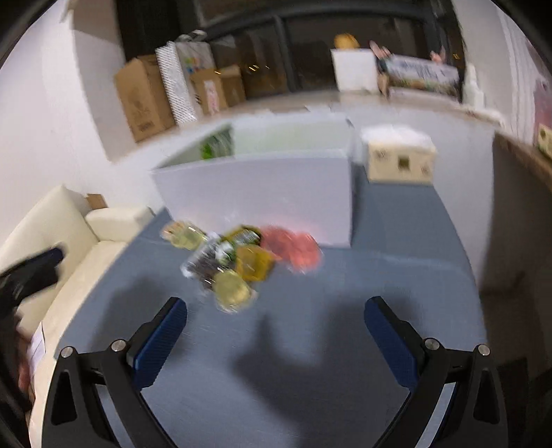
Operator: Depth estimate for the white box at column 256, row 195, please.
Robot: 9.8 in
Operator: Depth estimate for the point at column 387, row 198, please.
Robot: 12.5 in
Operator: Depth estimate for the small cardboard box at column 400, row 160, please.
Robot: 12.5 in
Operator: Depth estimate for the point at column 205, row 130, please.
Robot: 21.4 in
Operator: Depth estimate for the point at column 289, row 219, please.
Robot: 10.2 in
